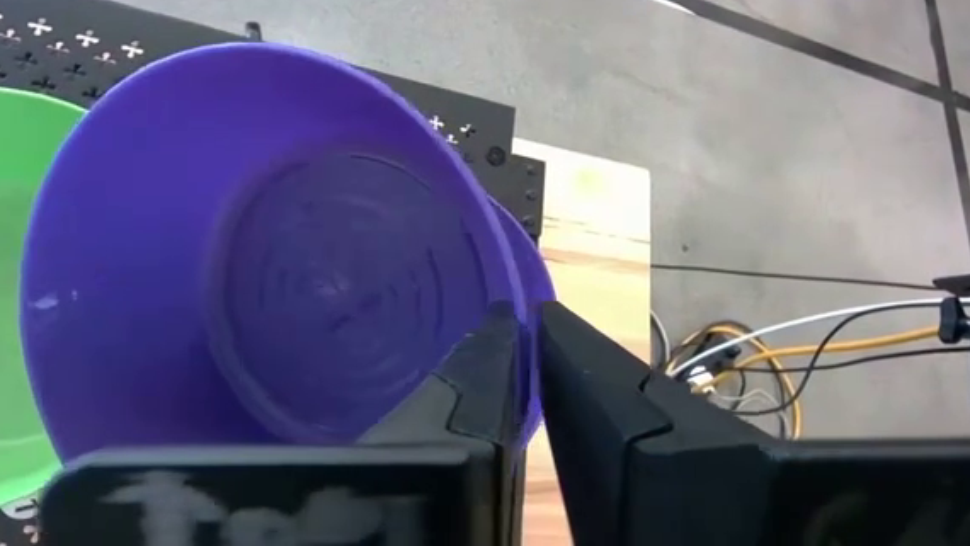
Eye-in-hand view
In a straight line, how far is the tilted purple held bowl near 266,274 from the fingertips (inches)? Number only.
3.1
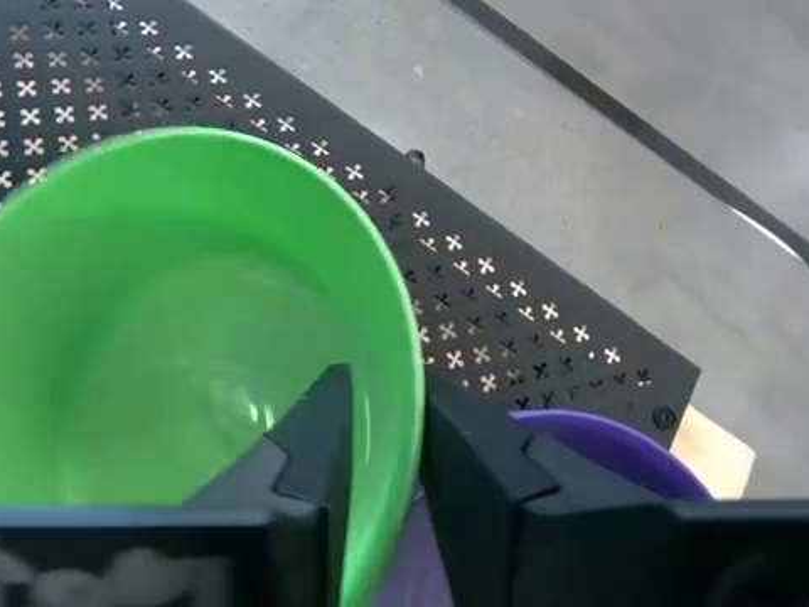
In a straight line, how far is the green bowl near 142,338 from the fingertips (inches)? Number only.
2.8
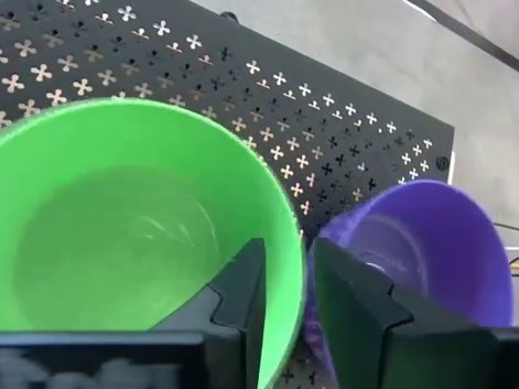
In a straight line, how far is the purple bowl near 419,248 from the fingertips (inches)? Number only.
5.2
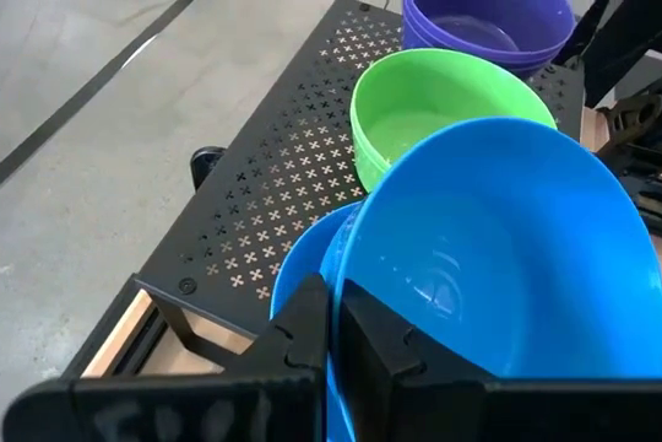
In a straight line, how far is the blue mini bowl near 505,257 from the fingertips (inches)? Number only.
3.6
